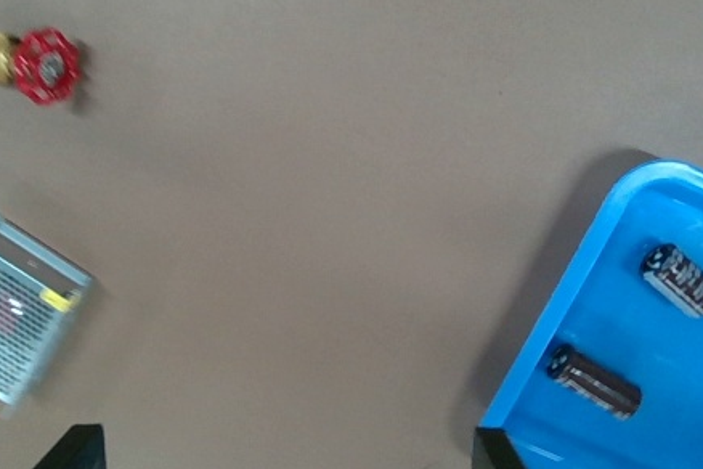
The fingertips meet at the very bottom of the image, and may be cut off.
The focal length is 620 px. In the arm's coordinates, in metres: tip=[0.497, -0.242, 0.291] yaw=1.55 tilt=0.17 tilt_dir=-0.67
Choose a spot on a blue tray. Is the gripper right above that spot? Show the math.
Blue tray: pixel (644, 203)
Spot straight below the gripper: (355, 219)
Error right in the image: about 0.201 m
Error up in the image: about 0.014 m
Image right, in the arm's axes = (cos(yaw), sin(yaw)) = (cos(1.55), sin(1.55)) = (0.021, 1.000)
Image up, in the arm's axes = (-sin(yaw), cos(yaw)) = (-1.000, 0.021)
Move = error right * image right + error up * image up = 0.201 * (0.021, 1.000) + 0.014 * (-1.000, 0.021) = (-0.010, 0.201) m
Target = tip + move = (0.497, -0.242) + (-0.010, 0.201) = (0.487, -0.041) m
Length of the move = sqrt((-0.010)^2 + 0.201^2) = 0.201 m
Lined up (within 0.02 m)? 0.201 >= 0.02, so no
